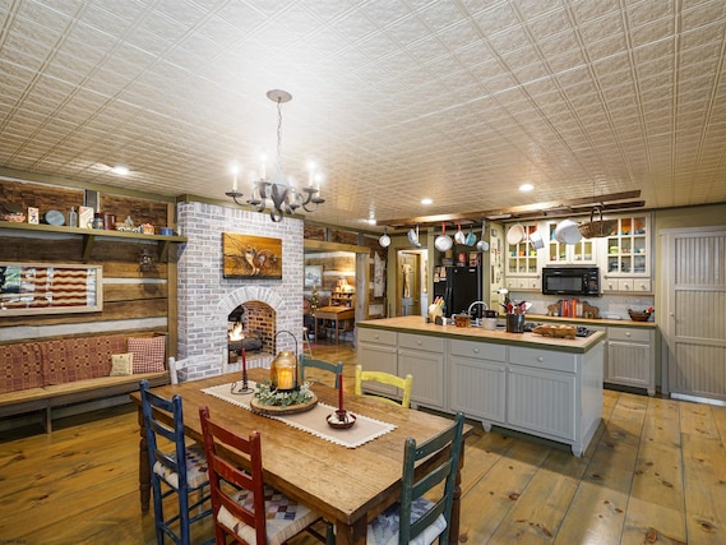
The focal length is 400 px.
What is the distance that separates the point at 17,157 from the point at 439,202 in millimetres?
4093

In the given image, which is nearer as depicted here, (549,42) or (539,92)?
(549,42)

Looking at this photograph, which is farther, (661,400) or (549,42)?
(661,400)

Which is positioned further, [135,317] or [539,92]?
[135,317]

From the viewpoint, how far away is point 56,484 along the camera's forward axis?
9.33 ft

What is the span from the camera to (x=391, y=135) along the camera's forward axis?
2.67 meters

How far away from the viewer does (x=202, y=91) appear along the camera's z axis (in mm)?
2107

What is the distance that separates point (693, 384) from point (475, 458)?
11.0 ft

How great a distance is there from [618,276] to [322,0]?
5.31 metres

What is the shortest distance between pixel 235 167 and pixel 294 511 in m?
1.79

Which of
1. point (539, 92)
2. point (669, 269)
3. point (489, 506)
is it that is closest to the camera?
point (539, 92)

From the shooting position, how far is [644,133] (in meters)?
2.49

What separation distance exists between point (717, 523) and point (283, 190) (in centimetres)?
322

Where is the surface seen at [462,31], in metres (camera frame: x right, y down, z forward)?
(0.39, -0.94, 1.53)

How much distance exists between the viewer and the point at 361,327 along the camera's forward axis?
15.2 ft

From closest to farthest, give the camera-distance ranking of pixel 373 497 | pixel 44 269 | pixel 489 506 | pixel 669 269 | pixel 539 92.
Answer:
1. pixel 373 497
2. pixel 539 92
3. pixel 489 506
4. pixel 44 269
5. pixel 669 269

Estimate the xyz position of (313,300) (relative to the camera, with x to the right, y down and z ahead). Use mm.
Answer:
(-1115, 641, 9062)

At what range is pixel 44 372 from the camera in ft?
12.5

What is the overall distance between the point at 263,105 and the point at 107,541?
255 centimetres

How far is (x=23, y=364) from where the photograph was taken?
3.71m

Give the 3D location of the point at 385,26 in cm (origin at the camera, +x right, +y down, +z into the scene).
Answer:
(9, -94, 152)

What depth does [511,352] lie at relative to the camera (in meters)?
3.45

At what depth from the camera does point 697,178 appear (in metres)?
3.49
